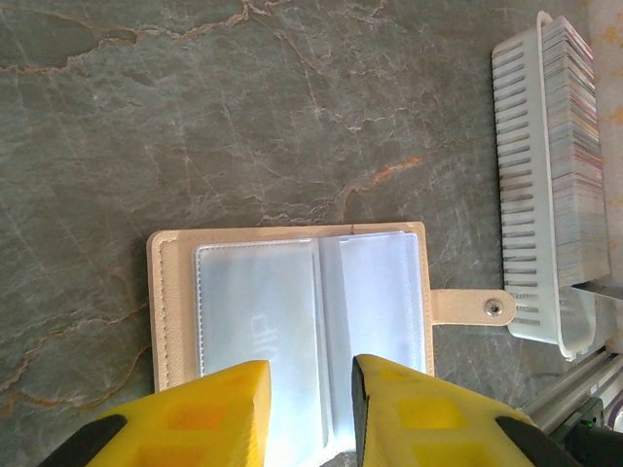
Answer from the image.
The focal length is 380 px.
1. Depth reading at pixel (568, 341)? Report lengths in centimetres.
Pixel (568, 341) sits about 28.4 cm away.
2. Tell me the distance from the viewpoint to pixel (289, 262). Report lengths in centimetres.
I'd say 15.2 cm.
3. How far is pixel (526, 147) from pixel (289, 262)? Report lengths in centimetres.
Just about 24.2 cm.
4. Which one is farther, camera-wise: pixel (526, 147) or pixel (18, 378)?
Pixel (526, 147), I'd say.
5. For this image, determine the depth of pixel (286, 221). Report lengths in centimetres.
It's 16.7 cm away.
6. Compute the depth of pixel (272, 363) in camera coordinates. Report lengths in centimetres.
That's 14.5 cm.
